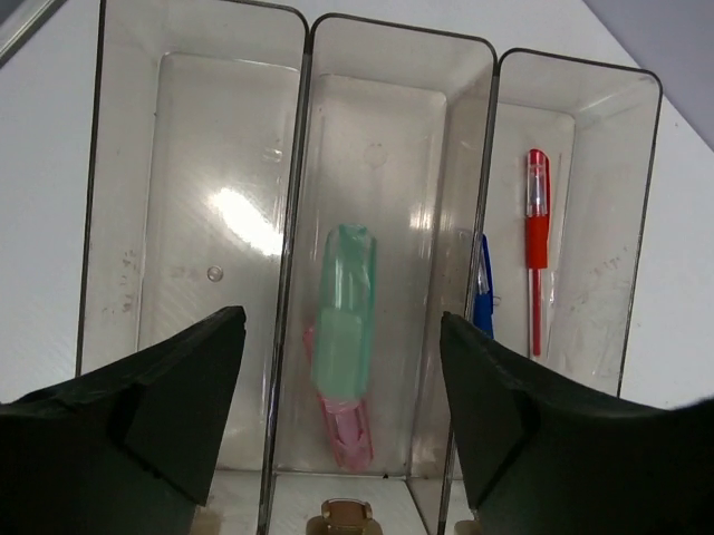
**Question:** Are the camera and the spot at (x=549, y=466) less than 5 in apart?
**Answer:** Yes.

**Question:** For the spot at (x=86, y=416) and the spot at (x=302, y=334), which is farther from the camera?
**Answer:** I think the spot at (x=302, y=334).

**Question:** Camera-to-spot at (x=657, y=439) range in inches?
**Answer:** The camera is 1.8 in from the spot at (x=657, y=439).

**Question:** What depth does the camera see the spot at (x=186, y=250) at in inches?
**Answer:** 9.1 in from the camera.

